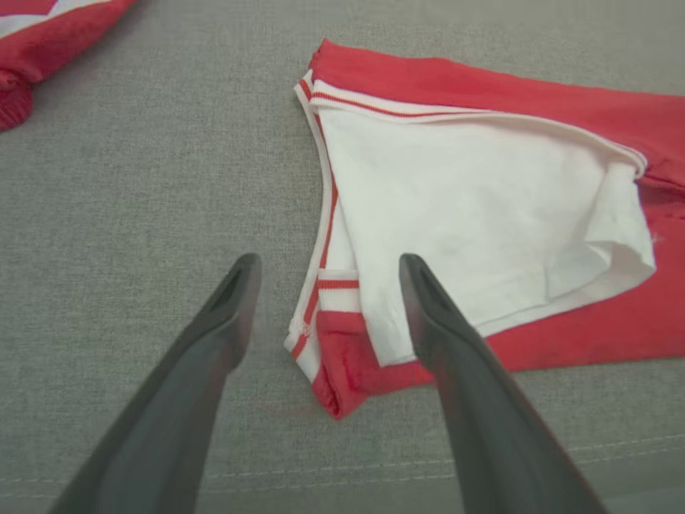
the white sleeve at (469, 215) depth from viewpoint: 16 centimetres.
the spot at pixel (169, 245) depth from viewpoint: 16 centimetres.
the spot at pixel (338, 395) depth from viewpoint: 14 centimetres.
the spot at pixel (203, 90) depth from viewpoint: 19 centimetres.
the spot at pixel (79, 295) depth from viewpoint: 14 centimetres.
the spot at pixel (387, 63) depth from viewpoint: 19 centimetres.
